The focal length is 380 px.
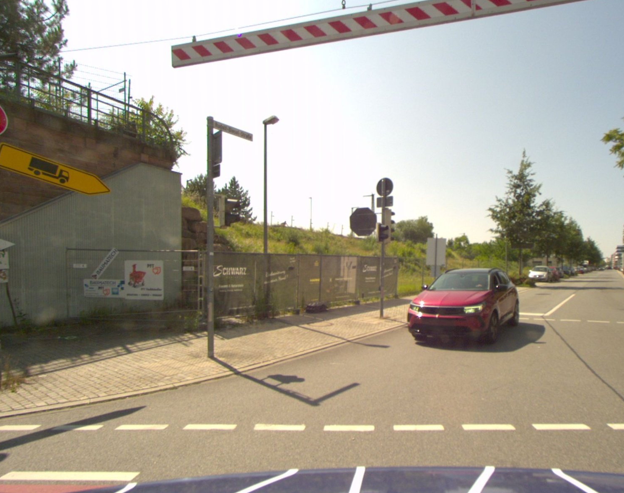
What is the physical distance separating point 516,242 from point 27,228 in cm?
2982

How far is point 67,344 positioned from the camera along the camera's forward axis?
9.00m

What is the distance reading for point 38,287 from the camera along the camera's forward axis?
35.1 ft

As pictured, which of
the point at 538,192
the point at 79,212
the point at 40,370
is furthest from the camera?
the point at 538,192

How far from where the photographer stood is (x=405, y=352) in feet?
25.3

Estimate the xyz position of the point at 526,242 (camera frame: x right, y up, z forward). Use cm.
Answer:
(1734, 36, 2856)

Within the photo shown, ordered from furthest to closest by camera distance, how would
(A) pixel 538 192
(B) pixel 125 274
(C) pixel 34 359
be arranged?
(A) pixel 538 192, (B) pixel 125 274, (C) pixel 34 359

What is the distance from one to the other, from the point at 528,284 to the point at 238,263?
24.7 meters

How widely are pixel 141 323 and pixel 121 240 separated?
268 cm

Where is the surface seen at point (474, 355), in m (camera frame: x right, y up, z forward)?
(3.27, -2.17, 7.07)

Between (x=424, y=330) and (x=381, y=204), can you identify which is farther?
(x=381, y=204)

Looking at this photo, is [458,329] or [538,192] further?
[538,192]

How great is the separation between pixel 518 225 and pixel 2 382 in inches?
1136

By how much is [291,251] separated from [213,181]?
69.3 ft

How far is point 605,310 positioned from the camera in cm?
1278

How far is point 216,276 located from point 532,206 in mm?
26663

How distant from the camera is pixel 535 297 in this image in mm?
18916

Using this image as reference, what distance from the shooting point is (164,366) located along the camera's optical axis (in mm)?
7078

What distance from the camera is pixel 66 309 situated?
10723 mm

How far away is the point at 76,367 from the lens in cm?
723

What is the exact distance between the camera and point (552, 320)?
11155 millimetres

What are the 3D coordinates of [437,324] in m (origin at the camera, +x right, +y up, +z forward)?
(2.73, -1.66, 7.74)

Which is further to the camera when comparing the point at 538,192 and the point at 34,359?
the point at 538,192
